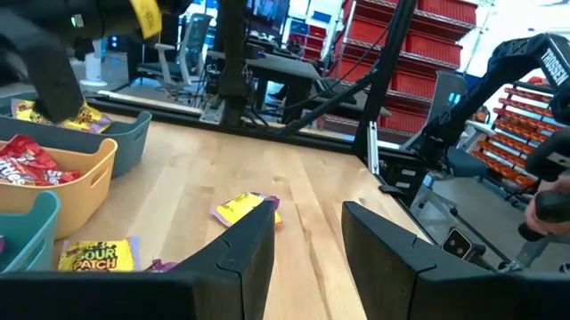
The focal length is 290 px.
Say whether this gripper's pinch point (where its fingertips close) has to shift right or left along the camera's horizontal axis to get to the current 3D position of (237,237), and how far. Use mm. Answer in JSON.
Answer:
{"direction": "left", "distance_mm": 23}

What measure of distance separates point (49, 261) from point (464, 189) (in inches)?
162.94

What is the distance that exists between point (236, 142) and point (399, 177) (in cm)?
51.8

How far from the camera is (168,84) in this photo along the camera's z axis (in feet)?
10.87

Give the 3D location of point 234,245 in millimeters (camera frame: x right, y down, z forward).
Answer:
(-13, 20, 69)

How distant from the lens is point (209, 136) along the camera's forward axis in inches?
27.90

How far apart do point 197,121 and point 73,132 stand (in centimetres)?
35.3

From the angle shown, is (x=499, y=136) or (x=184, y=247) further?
(x=499, y=136)

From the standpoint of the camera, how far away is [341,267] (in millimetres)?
388

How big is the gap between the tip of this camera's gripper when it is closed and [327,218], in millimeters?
398

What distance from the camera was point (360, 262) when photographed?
9.2 centimetres

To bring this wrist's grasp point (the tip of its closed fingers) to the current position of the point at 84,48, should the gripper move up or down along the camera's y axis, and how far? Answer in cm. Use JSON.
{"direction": "up", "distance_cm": 11.2}

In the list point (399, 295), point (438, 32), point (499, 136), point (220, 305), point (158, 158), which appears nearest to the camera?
point (220, 305)

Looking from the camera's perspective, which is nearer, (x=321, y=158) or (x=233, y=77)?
(x=233, y=77)

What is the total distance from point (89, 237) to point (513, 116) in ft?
15.07

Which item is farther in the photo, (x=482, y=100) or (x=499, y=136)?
(x=499, y=136)

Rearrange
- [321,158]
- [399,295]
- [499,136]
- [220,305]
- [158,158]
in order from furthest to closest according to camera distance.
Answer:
[499,136] → [321,158] → [158,158] → [399,295] → [220,305]

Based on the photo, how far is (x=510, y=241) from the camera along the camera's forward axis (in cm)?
262.2

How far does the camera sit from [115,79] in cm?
361.4

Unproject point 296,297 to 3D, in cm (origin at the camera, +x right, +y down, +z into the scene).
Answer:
(1.0, 15.1, 32.4)

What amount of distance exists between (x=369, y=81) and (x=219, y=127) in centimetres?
41.7

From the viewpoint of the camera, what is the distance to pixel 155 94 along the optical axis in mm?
3359

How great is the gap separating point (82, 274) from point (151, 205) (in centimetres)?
41.3

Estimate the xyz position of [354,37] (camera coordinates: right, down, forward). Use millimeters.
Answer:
(676, -1262, 2883)

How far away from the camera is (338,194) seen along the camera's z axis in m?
0.59

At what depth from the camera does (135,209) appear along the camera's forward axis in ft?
1.29

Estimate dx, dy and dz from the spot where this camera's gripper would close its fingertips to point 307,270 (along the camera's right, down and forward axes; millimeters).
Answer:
(16, 118, 258)
